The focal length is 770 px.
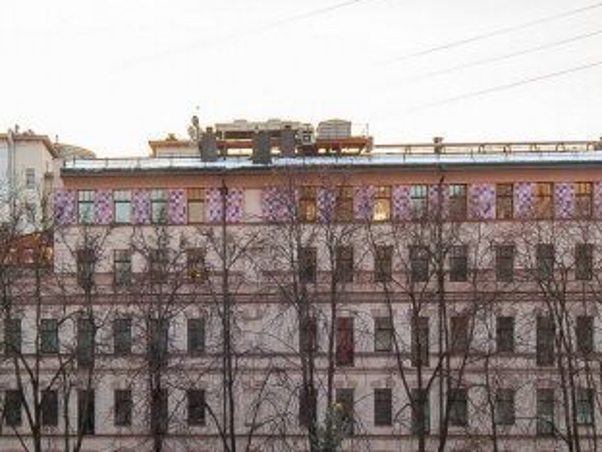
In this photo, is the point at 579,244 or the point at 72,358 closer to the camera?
the point at 72,358

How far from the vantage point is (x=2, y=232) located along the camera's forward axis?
20087 millimetres

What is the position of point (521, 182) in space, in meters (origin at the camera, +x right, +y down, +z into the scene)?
(7.32, -1.33, 29.59)

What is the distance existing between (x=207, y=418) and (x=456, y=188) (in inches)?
464

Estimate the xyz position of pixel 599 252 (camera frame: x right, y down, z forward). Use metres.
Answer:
(9.19, 1.02, 27.55)

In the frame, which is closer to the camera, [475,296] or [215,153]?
[475,296]

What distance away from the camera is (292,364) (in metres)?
26.9

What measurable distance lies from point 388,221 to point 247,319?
18.2 ft

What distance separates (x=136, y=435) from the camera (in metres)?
26.3

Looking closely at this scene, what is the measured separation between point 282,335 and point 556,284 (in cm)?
872

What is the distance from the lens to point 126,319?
23265 millimetres

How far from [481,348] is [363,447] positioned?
510 centimetres

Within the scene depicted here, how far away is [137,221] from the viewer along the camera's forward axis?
26924 millimetres

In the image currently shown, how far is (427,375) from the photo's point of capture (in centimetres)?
2817

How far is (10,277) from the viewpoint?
21804mm

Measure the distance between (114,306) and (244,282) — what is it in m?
4.92

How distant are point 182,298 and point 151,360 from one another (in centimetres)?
298

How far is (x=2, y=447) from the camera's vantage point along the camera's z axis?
85.7ft

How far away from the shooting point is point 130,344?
2636 centimetres

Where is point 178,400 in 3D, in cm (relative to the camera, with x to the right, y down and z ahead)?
(-385, 555, 2397)
